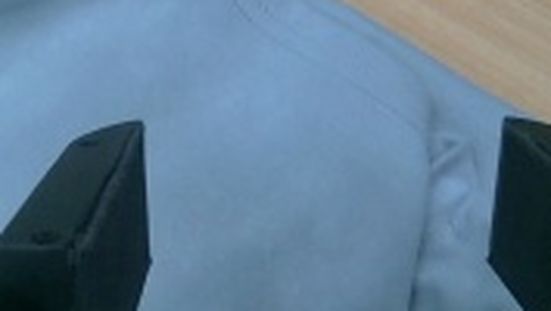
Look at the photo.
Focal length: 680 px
Q: Ranking the point at (35, 284) and the cloth at (256, 153) by distance from the camera, which comes out farther? Use a full sentence.
A: Seen from the camera, of the point at (35, 284) and the cloth at (256, 153) the further one is the cloth at (256, 153).
Q: Can you tell how far the point at (424, 73) is from the camera? [millimeters] Use a full sentence.
A: In this image, the depth of the point at (424, 73) is roughly 230 mm.
Q: What's the distance to the point at (225, 73) from the camera position? [millimeters] Use a full sentence.
A: Relative to the camera, the point at (225, 73) sits at a depth of 221 mm.
Q: depth of the point at (291, 231)
[millimeters] Use a full sentence.
A: The distance between the lens and the point at (291, 231) is 199 mm.
Q: The point at (172, 181) — depth? [millimeters] Use a full sentence.
A: As far as I can tell, the point at (172, 181) is 201 mm from the camera.
